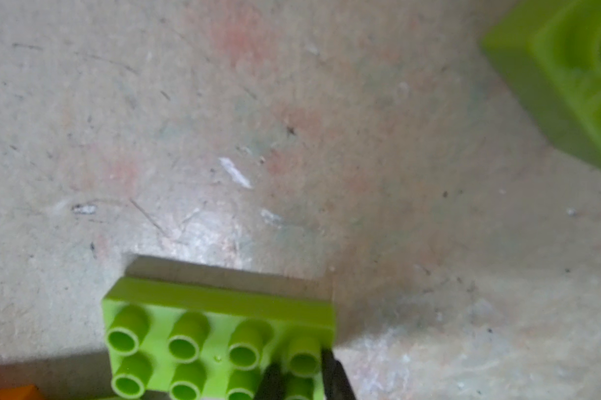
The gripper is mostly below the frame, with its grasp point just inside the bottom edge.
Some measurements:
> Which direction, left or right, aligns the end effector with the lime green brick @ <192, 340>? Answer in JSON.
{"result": "left"}
